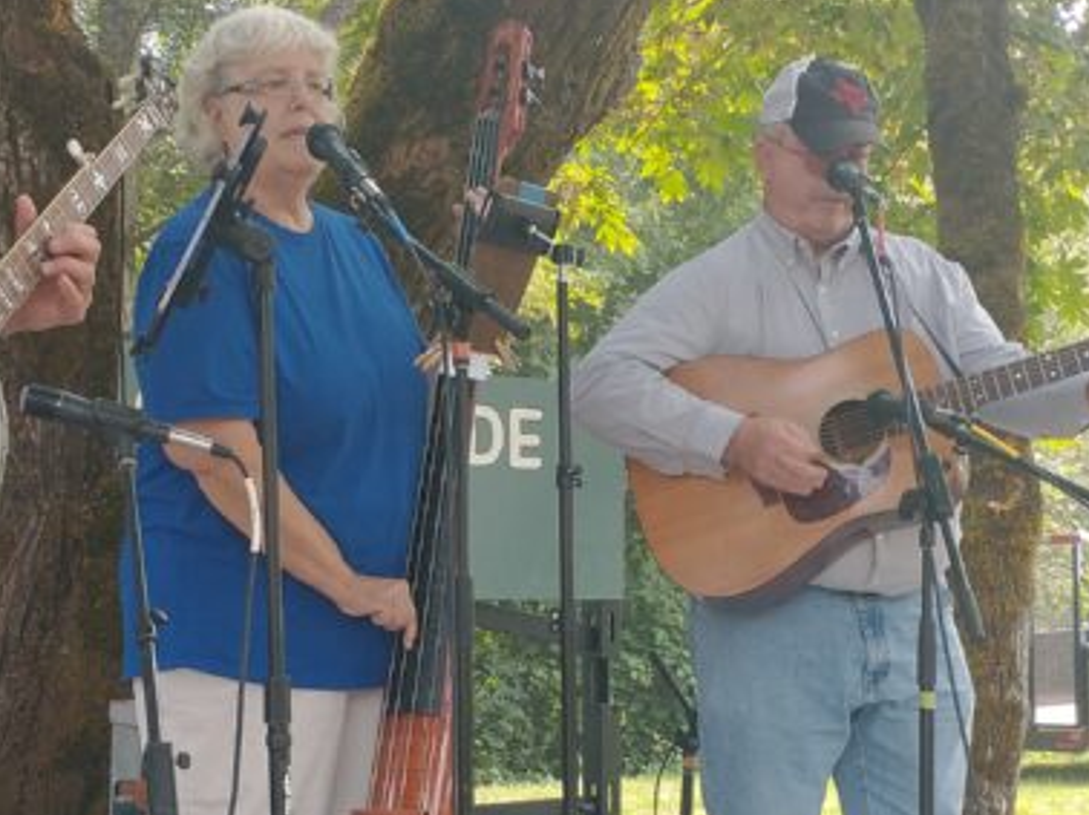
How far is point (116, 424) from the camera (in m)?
2.330
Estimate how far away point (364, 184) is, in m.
2.605
